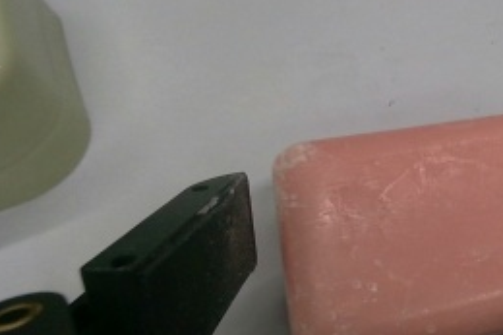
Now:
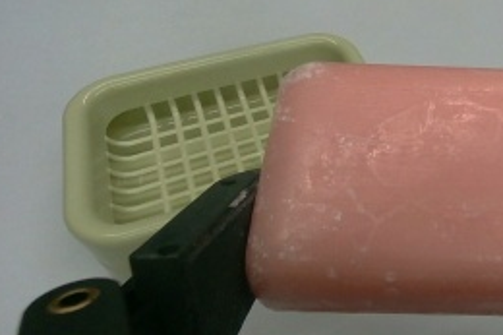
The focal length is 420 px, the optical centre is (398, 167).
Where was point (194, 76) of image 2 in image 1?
out of view
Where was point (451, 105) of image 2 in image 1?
moved
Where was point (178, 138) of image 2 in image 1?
out of view
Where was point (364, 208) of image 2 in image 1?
moved
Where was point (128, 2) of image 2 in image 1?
out of view
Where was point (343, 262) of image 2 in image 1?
moved
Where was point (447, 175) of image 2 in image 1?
moved
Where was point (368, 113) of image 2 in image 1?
moved
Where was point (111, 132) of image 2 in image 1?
out of view
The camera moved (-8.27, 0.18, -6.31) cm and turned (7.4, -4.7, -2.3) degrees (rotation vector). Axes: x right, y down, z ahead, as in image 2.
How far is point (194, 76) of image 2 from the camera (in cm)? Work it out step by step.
Match in image 1: out of view, so can't triangulate
Estimated depth ≈ 18.2 cm
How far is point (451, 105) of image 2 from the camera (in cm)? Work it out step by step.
Match in image 1: it moved, so can't triangulate
Estimated depth ≈ 8.3 cm
